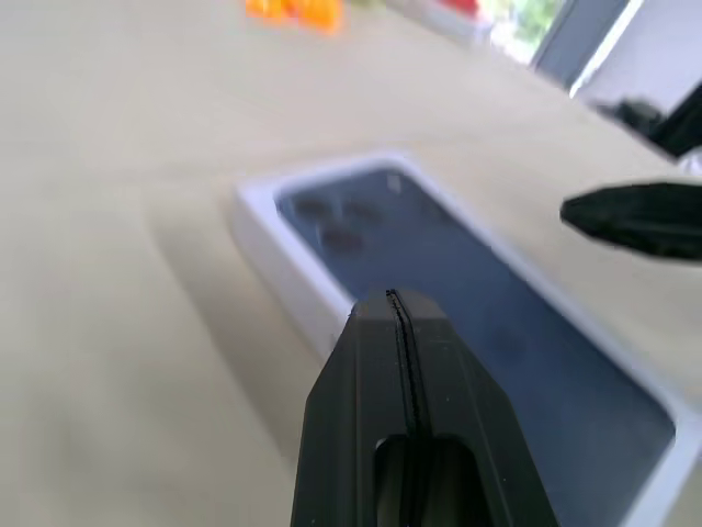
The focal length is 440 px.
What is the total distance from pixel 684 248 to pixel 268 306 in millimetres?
159

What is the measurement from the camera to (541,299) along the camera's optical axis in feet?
0.559

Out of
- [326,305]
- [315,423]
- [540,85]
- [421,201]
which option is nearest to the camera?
[315,423]

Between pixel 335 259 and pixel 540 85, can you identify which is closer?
pixel 335 259

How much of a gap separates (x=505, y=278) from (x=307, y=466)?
13.5 centimetres

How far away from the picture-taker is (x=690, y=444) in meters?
0.140

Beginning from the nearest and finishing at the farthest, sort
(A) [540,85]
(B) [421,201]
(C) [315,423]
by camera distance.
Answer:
(C) [315,423]
(B) [421,201]
(A) [540,85]

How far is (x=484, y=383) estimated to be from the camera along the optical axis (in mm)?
66

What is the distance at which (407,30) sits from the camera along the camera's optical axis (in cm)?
48.7

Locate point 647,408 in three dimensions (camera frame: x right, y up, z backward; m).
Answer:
(0.101, -0.049, -0.145)

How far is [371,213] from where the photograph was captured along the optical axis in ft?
0.595

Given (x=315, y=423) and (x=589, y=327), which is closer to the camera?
(x=315, y=423)

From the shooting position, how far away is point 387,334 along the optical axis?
73 mm

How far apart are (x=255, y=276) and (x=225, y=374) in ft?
0.147

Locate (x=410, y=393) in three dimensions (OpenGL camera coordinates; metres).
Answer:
(0.009, -0.019, -0.063)

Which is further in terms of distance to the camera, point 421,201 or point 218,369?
point 421,201

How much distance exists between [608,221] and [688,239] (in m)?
0.027

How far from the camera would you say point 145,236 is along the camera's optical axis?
0.177 metres

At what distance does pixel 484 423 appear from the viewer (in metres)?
0.060

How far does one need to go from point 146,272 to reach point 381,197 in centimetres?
10.1

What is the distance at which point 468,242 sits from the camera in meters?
0.181

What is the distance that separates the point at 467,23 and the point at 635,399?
50.3cm

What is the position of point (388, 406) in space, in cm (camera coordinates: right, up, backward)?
(0.5, -2.0, -6.1)
